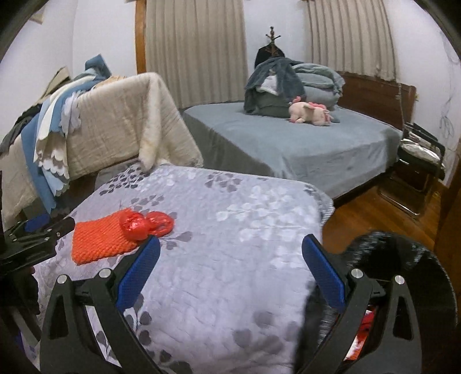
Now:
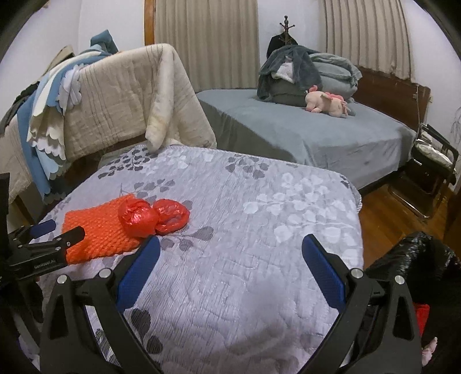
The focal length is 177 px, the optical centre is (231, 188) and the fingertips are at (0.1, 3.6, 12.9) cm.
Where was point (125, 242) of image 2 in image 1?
[125, 244]
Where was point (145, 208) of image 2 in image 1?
[140, 218]
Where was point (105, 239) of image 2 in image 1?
[110, 243]
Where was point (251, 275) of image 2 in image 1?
[217, 266]
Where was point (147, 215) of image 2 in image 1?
[141, 223]
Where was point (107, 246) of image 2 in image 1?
[111, 248]
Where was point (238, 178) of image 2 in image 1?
[215, 192]
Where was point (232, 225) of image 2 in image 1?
[207, 230]
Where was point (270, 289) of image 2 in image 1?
[233, 277]
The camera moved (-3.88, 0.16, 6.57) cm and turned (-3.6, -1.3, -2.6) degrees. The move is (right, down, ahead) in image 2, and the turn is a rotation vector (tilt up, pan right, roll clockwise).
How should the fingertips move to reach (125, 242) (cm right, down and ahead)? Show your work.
Same point in image 1: (125, 244)
Lens distortion: too large to triangulate
Depth ≈ 18.7 cm
Right of the camera ≈ -13.4 cm
Down from the camera ≈ 6.8 cm
Offset = (right, down, depth) - fingertips = (-13.4, 6.8, 18.7) - (0.1, 3.6, 12.9) = (-13.5, 3.2, 5.8) cm
Between the fingers? no
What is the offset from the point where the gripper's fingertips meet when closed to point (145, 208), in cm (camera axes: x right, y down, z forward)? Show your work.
Same point in image 1: (140, 218)
Lens distortion: too large to triangulate
Depth ≈ 19.6 cm
Right of the camera ≈ -10.4 cm
Down from the camera ≈ 2.4 cm
Offset = (right, down, depth) - fingertips = (-10.4, 2.4, 19.6) - (0.1, 3.6, 12.9) = (-10.5, -1.2, 6.7) cm
Between the fingers? no
